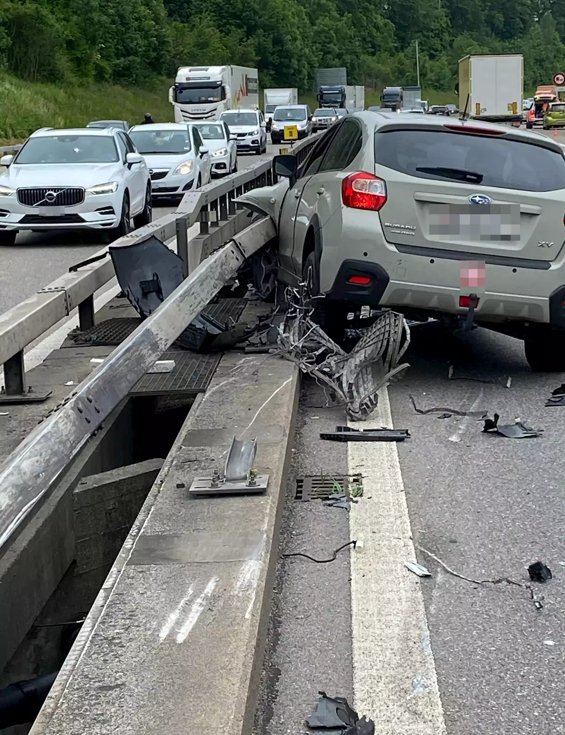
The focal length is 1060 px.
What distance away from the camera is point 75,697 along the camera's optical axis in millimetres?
2980

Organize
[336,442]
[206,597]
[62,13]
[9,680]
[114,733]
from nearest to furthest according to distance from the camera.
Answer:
1. [114,733]
2. [206,597]
3. [9,680]
4. [336,442]
5. [62,13]

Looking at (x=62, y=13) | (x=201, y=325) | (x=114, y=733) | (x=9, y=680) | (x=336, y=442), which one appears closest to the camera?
(x=114, y=733)

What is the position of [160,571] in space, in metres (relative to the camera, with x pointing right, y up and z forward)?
(-0.44, -0.73, 3.78)

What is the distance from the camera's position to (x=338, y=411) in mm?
6477

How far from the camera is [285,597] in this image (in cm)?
394

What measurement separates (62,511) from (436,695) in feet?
7.36

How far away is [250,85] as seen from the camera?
6581 cm

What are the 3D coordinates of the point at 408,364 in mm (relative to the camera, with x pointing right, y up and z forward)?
(805, 17, 6742)

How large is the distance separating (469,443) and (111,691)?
10.9 ft

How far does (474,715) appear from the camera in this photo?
10.4ft

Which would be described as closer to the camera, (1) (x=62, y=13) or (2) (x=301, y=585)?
(2) (x=301, y=585)

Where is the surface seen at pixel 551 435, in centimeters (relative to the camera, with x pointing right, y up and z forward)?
(154, -39, 606)

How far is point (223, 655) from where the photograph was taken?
316cm

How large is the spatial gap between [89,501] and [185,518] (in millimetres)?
836

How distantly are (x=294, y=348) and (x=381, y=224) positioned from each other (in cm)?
98

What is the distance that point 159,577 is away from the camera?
3732mm

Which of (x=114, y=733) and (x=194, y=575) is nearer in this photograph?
(x=114, y=733)

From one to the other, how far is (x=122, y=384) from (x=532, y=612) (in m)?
2.02

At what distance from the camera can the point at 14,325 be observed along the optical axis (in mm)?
5543

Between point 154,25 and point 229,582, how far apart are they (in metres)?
76.7

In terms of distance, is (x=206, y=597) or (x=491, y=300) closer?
(x=206, y=597)

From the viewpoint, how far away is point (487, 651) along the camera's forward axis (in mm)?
3562
